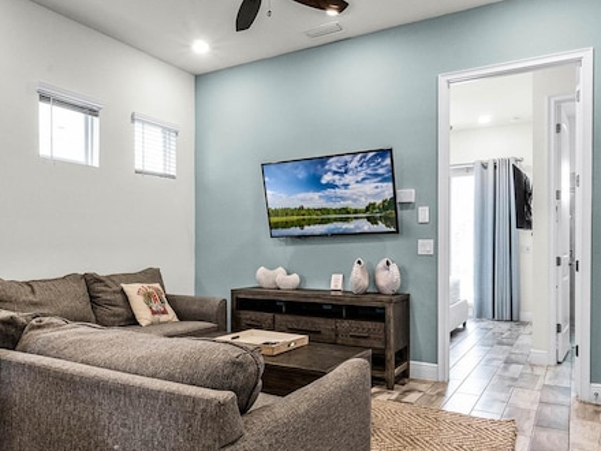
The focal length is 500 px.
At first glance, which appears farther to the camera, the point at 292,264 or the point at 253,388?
the point at 292,264

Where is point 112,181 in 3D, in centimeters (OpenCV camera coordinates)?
(-164, -39, 427)

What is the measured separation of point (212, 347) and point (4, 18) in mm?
3377

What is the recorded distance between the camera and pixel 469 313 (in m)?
7.44

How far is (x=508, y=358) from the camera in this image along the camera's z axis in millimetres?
4854

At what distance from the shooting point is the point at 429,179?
4.14 m

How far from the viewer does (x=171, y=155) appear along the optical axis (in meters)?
4.98

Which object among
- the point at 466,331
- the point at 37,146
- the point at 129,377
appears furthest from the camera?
the point at 466,331

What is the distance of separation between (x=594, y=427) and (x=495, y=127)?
5.68 metres

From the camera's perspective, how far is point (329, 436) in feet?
4.80

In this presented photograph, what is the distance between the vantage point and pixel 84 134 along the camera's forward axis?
4.07 m

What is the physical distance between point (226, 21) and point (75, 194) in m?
1.84

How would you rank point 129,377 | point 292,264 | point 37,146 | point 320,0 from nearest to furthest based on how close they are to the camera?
1. point 129,377
2. point 320,0
3. point 37,146
4. point 292,264

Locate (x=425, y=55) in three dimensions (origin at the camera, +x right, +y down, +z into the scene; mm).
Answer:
(986, -1355, 4213)

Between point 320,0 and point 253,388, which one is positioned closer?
point 253,388

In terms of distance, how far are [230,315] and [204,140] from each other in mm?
1851

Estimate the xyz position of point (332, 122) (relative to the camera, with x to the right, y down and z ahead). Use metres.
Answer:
(0.27, -0.91, 4.57)

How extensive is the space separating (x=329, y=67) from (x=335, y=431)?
370 centimetres

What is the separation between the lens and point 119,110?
4.37 m

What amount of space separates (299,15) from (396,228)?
6.11ft

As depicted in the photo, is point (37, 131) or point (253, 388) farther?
point (37, 131)

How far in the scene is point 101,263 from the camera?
13.5ft

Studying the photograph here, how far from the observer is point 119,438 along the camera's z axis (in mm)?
1129
